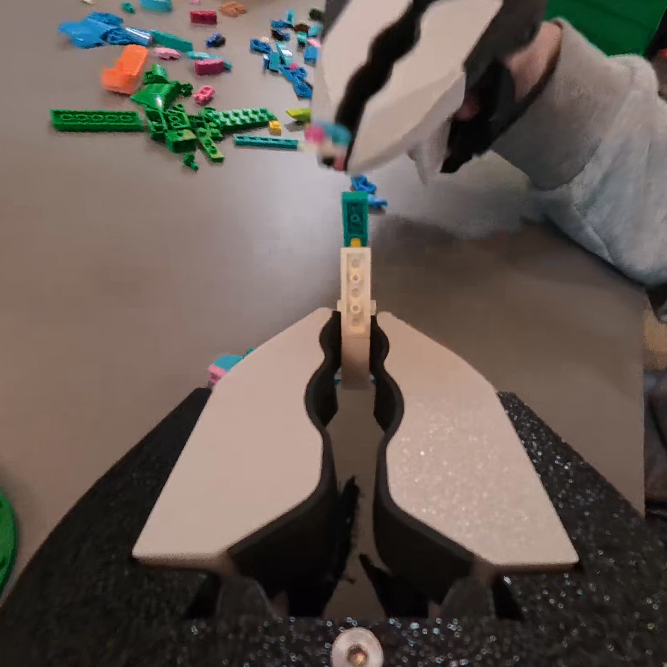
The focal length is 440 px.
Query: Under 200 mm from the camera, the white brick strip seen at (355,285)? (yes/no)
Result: Yes.
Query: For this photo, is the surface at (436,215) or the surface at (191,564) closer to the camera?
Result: The surface at (191,564).
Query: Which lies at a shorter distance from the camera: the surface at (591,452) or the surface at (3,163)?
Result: The surface at (591,452).
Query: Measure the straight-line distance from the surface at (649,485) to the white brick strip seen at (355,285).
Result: Approximately 302 mm.
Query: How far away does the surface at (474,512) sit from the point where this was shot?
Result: Approximately 68 mm.
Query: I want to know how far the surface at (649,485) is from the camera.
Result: Approximately 295 mm.
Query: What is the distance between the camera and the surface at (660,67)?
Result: Approximately 3644 mm.
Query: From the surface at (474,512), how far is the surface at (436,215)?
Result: Approximately 262 mm.
